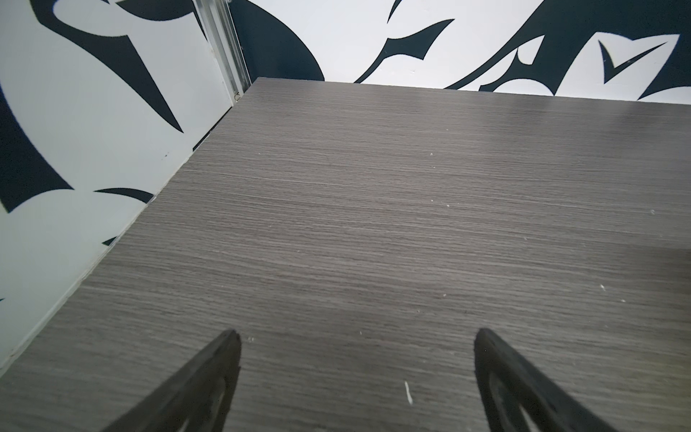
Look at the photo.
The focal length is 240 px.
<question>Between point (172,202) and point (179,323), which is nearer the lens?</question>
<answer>point (179,323)</answer>
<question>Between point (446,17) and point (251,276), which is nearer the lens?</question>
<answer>point (251,276)</answer>
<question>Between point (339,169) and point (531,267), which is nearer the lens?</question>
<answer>point (531,267)</answer>
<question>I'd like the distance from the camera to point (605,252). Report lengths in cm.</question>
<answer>19.3</answer>
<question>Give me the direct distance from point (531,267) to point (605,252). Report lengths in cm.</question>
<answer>6.7</answer>
